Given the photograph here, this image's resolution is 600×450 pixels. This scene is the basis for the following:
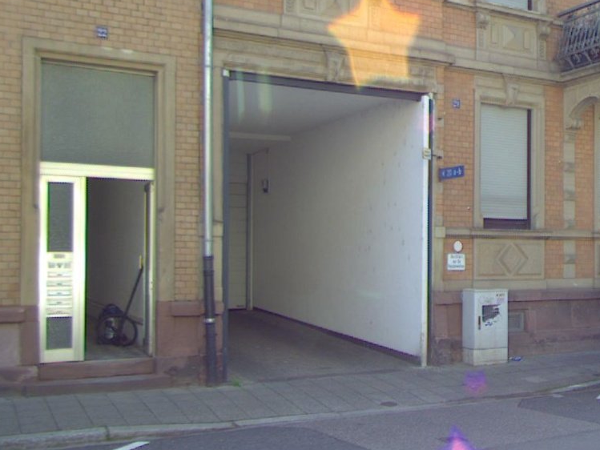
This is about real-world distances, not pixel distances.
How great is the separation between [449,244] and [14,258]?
562 centimetres

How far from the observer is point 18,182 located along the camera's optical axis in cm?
920

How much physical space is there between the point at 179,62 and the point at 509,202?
17.6 ft

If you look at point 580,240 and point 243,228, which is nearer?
point 580,240

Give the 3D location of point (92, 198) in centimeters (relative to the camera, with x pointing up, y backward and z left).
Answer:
(46, -1569, 375)

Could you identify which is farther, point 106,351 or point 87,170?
point 106,351

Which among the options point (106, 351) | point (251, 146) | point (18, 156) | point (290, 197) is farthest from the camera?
point (251, 146)

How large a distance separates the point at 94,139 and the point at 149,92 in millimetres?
838

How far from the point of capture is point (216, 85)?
1003cm

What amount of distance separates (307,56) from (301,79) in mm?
293

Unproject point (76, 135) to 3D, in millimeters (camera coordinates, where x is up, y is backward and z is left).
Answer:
(971, -9707, 2491)

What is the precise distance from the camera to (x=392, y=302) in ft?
38.6

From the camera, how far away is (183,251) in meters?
9.90

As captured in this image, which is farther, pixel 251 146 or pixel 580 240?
pixel 251 146

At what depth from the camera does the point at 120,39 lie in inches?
380

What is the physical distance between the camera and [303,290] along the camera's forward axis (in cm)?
1520

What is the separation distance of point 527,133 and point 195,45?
17.3 feet

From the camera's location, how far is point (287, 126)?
49.9ft

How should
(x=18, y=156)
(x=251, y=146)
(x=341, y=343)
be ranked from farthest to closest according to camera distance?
1. (x=251, y=146)
2. (x=341, y=343)
3. (x=18, y=156)

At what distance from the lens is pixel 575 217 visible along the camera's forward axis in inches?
485

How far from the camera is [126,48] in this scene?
9710 millimetres

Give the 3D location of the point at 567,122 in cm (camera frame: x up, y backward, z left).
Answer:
(160, -1211, -425)

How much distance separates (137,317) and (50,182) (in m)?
2.06
